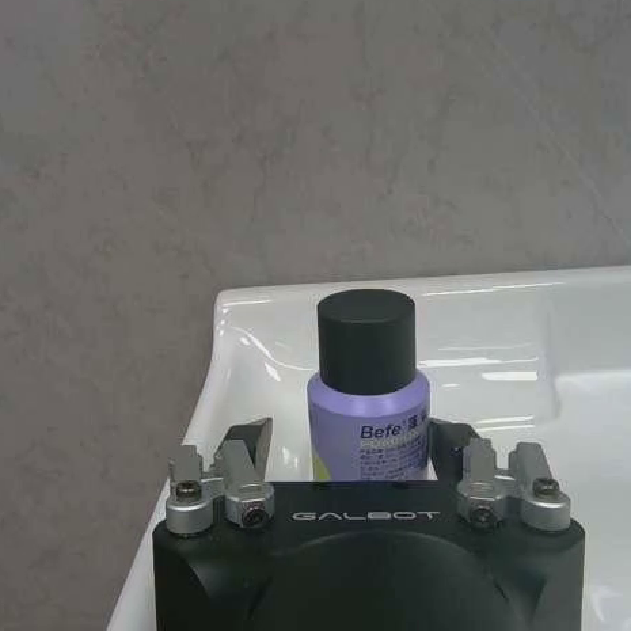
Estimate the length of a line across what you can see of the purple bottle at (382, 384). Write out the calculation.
True span ~ 4.2 cm
Opposite edges: (308, 384), (428, 384)
Apparent span = 428 - 308 = 120 px
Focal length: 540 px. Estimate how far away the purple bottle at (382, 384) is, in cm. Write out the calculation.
Depth = focal length * true span / apparent span = 540 * 4.2 / 120 = 18.9 cm
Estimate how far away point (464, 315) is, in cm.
34.9
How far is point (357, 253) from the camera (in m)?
0.36
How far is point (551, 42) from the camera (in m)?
0.32
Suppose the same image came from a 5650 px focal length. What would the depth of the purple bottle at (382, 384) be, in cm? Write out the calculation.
Depth = focal length * true span / apparent span = 5650 * 4.2 / 120 = 197.8 cm
